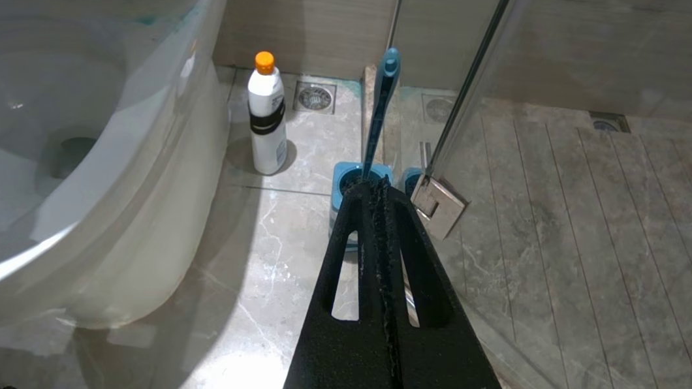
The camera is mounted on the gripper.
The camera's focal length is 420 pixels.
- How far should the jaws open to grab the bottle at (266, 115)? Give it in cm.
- Approximately 6.8cm.
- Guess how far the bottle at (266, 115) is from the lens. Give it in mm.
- 755mm or so.
